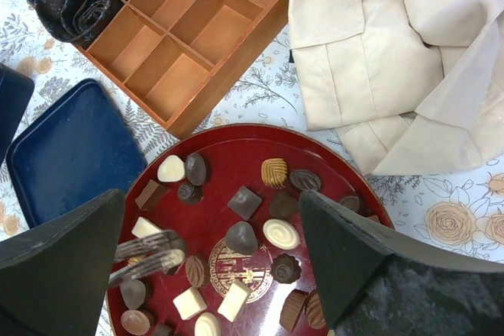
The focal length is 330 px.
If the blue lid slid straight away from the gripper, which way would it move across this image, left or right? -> Left.
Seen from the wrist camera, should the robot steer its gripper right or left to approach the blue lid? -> Left.
